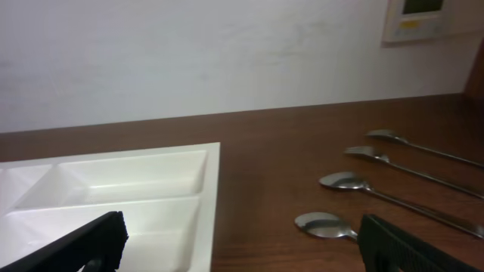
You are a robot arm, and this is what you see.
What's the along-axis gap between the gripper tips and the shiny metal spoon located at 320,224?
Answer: 155 millimetres
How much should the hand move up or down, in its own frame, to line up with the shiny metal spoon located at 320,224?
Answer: down 151 millimetres
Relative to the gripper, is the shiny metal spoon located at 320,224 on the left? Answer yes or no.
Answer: no
